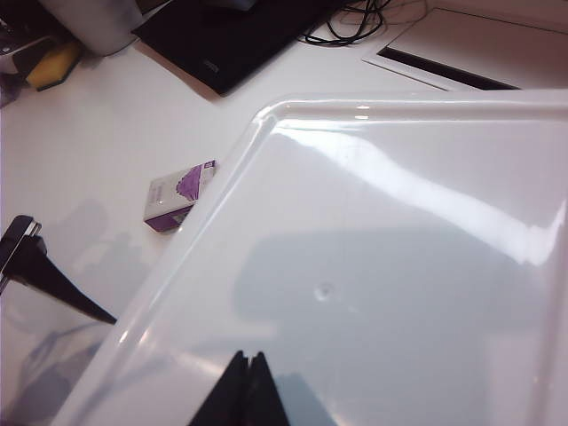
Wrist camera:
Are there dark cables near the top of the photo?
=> Yes, there are.
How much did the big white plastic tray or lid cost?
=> The photo doesn't show its price, so I can't tell.
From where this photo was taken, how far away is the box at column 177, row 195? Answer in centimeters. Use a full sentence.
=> The depth of the box at column 177, row 195 is 38.6 centimeters.
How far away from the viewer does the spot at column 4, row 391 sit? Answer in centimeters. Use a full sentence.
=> In this image, the depth of the spot at column 4, row 391 is roughly 35.3 centimeters.
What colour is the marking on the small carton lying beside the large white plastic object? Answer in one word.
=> Purple
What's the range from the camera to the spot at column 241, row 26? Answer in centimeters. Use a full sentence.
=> The camera is separated from the spot at column 241, row 26 by 56.9 centimeters.
